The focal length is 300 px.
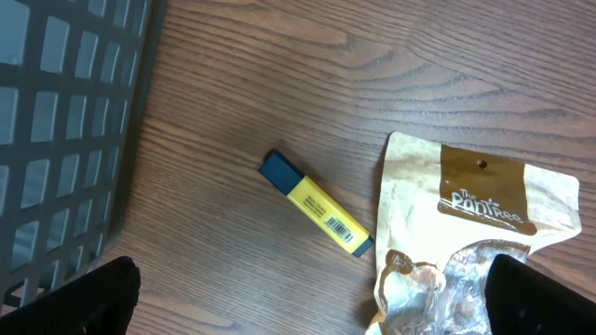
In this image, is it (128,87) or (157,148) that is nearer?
(128,87)

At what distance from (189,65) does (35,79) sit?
0.137 m

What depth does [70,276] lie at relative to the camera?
217 millimetres

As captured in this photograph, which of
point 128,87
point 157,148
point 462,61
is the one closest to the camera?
point 128,87

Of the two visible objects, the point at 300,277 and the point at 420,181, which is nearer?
the point at 420,181

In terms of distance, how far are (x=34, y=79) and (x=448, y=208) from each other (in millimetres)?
258

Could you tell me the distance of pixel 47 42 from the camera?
137mm

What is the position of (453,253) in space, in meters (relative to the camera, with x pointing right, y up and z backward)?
(0.122, -0.068, -0.238)

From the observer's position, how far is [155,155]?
27.6 cm

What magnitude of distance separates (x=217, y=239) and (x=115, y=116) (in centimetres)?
13.6

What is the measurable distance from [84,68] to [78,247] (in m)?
0.126

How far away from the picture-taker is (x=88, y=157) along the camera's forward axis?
0.195 m

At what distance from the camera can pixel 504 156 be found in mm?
250

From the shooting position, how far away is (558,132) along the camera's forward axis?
0.801 ft

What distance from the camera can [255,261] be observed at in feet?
0.926

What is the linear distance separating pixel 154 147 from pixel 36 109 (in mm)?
134

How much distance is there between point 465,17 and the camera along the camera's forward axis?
0.783ft

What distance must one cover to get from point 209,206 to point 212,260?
5.3 cm

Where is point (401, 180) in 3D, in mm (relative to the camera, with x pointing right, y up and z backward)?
(80, -10, -235)

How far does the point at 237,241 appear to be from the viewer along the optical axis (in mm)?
281

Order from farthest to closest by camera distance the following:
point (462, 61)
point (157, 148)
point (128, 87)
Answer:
point (157, 148) → point (462, 61) → point (128, 87)

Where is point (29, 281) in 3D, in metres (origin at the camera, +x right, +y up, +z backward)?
(-0.154, -0.065, -0.171)

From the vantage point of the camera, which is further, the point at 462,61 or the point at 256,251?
the point at 256,251
